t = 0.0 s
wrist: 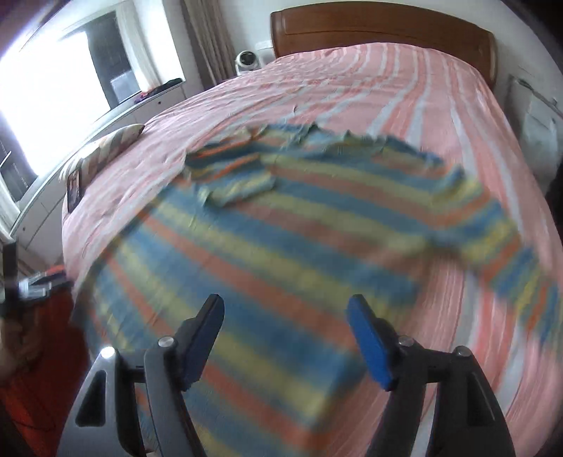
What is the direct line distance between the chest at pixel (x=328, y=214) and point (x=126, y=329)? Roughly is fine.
Roughly 0.25 m.

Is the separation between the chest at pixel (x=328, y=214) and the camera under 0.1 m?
No.

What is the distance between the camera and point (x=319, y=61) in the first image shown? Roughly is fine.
Roughly 1.03 m.

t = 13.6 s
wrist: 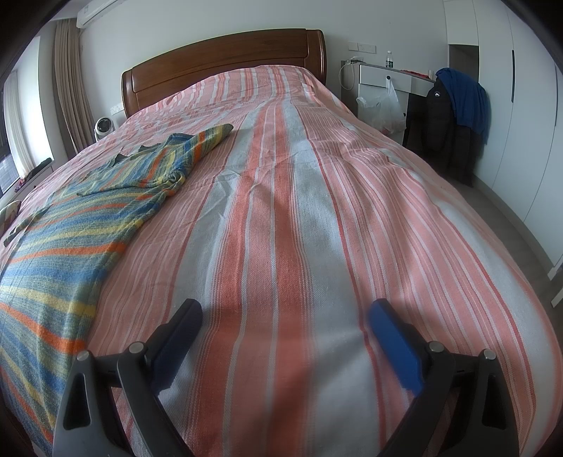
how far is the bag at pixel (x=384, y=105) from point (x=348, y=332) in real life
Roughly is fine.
Roughly 1.54 m.

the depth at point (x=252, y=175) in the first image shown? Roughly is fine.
Roughly 0.28 m.

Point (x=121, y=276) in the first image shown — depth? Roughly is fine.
Roughly 0.21 m.

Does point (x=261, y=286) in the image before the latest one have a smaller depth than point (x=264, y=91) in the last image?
Yes.

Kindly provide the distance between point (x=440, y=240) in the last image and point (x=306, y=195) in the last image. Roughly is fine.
Roughly 0.10 m.

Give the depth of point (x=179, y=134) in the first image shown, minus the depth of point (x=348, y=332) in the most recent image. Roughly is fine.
0.40 m.

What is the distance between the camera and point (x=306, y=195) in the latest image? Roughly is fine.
Roughly 0.16 m.

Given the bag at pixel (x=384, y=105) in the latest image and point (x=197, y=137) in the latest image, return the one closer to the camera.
Point (x=197, y=137) in the latest image.

